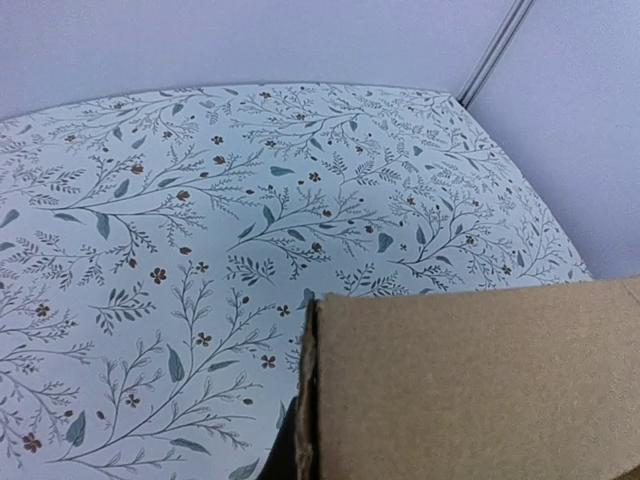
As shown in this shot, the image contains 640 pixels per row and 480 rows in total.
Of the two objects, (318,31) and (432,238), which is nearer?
(432,238)

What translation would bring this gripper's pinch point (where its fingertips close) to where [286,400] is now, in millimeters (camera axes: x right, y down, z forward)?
(-27, 95, 187)

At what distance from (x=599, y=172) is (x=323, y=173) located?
0.574 metres

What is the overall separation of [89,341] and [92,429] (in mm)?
80

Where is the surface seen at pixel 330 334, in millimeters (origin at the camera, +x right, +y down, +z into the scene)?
(3, 18, 62)

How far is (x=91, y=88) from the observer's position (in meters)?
0.412

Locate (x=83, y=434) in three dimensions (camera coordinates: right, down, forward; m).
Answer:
(-0.195, 0.167, 0.206)

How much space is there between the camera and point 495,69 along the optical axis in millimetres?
700

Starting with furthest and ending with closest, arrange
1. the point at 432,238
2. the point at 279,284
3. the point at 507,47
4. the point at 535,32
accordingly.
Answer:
the point at 507,47, the point at 535,32, the point at 432,238, the point at 279,284

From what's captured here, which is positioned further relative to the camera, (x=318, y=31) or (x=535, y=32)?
(x=535, y=32)

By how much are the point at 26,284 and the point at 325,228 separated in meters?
0.341

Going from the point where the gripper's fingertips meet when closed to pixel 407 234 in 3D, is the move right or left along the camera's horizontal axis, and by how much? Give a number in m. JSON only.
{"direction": "right", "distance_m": 0.118}

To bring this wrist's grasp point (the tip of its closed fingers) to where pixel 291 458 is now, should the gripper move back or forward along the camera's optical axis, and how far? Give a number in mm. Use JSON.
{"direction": "back", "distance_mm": 30}

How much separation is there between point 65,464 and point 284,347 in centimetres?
23.3

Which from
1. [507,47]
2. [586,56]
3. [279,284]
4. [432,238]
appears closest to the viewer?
[279,284]

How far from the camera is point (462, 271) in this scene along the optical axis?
1.402 ft

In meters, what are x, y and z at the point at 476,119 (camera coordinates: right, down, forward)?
(0.416, -0.301, 0.789)

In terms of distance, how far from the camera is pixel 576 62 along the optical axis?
0.509 metres

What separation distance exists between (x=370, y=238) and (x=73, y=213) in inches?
13.91

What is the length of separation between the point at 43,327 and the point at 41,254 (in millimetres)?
82

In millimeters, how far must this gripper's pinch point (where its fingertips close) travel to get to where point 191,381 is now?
217

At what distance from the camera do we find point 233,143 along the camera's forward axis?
443mm

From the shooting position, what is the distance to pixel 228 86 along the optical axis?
51.8cm

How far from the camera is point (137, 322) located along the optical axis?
0.279 m

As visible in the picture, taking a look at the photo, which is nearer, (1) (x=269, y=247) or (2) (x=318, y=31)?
(1) (x=269, y=247)

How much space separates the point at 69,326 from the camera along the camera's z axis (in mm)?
253

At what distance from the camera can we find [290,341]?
0.313m
